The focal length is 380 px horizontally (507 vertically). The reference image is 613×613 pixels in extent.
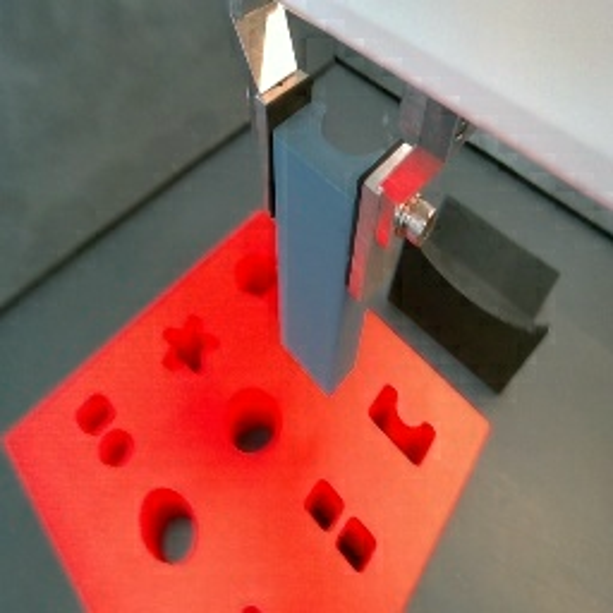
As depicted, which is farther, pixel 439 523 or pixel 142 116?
pixel 142 116

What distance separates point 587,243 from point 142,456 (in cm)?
47.5

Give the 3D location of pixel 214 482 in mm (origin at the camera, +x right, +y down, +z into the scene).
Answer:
(-52, 80, 230)

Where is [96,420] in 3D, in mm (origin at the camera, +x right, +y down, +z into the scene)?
(-140, 58, 258)

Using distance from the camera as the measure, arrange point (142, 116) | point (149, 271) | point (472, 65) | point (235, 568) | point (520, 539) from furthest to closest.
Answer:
point (142, 116) > point (149, 271) > point (520, 539) > point (235, 568) > point (472, 65)

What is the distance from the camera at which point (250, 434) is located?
281mm

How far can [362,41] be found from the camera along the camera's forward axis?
8.2 cm

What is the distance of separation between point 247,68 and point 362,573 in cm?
20.0

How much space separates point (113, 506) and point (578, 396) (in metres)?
0.372

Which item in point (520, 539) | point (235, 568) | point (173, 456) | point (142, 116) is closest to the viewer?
point (235, 568)

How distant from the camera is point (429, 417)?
0.843 feet

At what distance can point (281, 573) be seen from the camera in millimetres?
209

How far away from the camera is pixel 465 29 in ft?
0.227

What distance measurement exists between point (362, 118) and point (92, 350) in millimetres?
386

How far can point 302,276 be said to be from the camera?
15.0cm

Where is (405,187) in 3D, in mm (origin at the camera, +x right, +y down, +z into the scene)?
(30, -26, 106)

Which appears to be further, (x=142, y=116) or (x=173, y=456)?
(x=142, y=116)

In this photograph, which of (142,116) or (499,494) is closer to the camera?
(499,494)

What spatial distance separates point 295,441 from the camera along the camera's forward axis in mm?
244

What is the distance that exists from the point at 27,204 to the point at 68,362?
11.9 cm

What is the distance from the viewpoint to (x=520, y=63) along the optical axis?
6.5cm

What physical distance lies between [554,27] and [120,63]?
41.3 centimetres

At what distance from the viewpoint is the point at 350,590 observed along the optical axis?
207 millimetres
